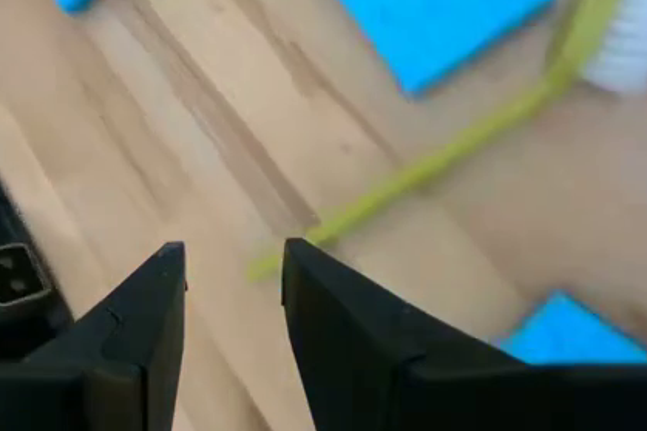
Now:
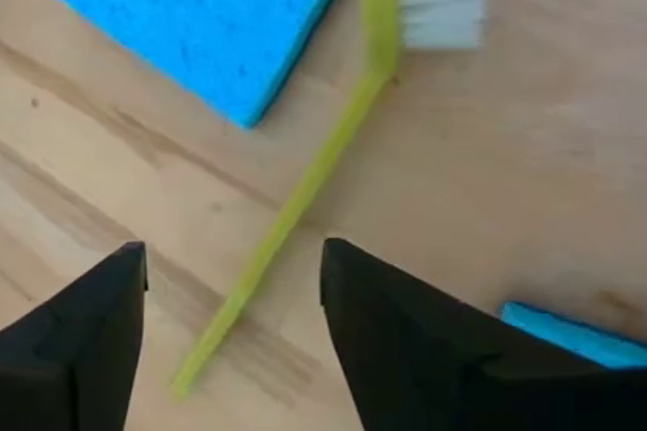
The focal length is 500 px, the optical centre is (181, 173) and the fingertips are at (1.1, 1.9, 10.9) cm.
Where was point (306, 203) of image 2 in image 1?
[428, 171]
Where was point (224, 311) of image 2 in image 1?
[314, 231]
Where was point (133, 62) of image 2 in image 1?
[334, 7]
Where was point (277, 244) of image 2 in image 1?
[384, 195]
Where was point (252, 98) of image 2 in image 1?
[425, 73]
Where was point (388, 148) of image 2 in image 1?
[517, 149]
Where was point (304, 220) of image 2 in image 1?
[419, 184]
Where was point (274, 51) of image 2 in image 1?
[464, 42]
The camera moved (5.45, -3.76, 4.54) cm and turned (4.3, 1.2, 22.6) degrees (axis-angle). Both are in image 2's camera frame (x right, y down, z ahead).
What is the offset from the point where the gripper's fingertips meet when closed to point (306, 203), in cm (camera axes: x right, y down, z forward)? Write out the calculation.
Same point in image 1: (428, 171)
Lens distortion: small
Corrected for the turn = (428, 171) rotated by (-4.3, -1.2, -22.6) degrees = (402, 116)
Shift in x = 402 - 306 = 96 px
Pixels from centre = 402 - 181 = 221 px
Depth = (focal length * move right - pixels from centre * move ahead) / shift = (500 * 5.45 - 221 * 4.54) / 96 = (2725 - 1003.34) / 96 = 1721.66 / 96 = 17.9 cm
Right of the camera = (x - centre x) * depth / focal length = (306 - 181) * 17.9 / 500 = 4.5 cm
Down from the camera = (y - centre y) * depth / focal length = (203 - 173) * 17.9 / 500 = 1.1 cm
Offset = (right, down, depth) - fingertips = (4.5, 1.1, 17.9) - (1.1, 1.9, 10.9) = (3.4, -0.8, 7.0) cm
If I closed now, would that point be between the fingertips? no
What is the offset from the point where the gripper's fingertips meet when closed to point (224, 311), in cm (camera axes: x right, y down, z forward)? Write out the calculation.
Same point in image 1: (314, 231)
Lens distortion: small
Corrected for the turn = (314, 231) rotated by (-4.3, -1.2, -22.6) degrees = (323, 214)
Shift in x = 323 - 224 = 99 px
Pixels from centre = 323 - 181 = 142 px
Depth = (focal length * move right - pixels from centre * move ahead) / shift = (500 * 5.45 - 142 * 4.54) / 99 = (2725 - 644.68) / 99 = 2080.32 / 99 = 21.0 cm
Right of the camera = (x - centre x) * depth / focal length = (224 - 181) * 21.0 / 500 = 1.8 cm
Down from the camera = (y - centre y) * depth / focal length = (311 - 173) * 21.0 / 500 = 5.8 cm
Offset = (right, down, depth) - fingertips = (1.8, 5.8, 21.0) - (1.1, 1.9, 10.9) = (0.7, 3.9, 10.1) cm
If I closed now, would that point be between the fingertips? no
